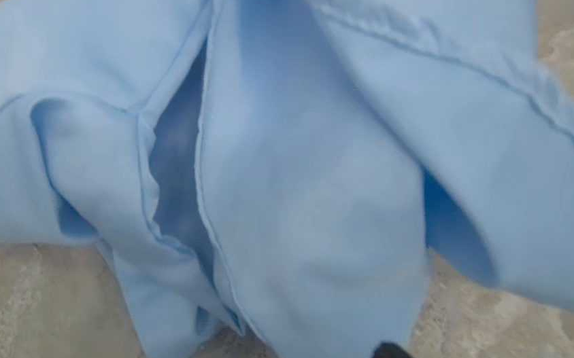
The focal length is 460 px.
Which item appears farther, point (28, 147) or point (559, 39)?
point (559, 39)

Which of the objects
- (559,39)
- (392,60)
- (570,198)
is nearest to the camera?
(392,60)

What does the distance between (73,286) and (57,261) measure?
1.5 centimetres

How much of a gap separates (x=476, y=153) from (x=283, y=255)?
5.0 cm

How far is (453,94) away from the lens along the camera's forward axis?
120mm

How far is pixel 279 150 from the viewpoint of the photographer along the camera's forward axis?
0.437 feet

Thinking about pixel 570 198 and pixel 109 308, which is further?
pixel 109 308

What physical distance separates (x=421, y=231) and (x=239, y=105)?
0.06 m

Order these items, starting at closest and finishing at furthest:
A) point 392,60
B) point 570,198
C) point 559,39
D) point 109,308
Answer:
point 392,60 → point 570,198 → point 109,308 → point 559,39

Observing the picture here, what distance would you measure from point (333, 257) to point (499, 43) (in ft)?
0.20

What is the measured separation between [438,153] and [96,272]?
0.484 ft

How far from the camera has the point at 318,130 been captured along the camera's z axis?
0.423 ft

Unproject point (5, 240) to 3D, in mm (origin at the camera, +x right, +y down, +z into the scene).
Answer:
(-105, 24, 156)

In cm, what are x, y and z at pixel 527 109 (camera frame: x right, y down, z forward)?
(5.3, -1.6, 12.6)

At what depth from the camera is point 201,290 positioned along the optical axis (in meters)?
0.15

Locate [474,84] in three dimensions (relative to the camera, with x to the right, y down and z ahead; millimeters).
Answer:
(41, -21, 120)

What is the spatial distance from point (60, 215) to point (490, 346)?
0.17m

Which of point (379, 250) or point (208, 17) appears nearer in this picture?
point (379, 250)

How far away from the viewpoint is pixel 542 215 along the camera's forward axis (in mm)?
134

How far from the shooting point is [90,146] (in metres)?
0.13

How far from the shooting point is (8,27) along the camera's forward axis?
0.13 m

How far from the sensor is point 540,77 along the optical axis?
125 millimetres

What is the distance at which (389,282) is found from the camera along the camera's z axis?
0.459ft
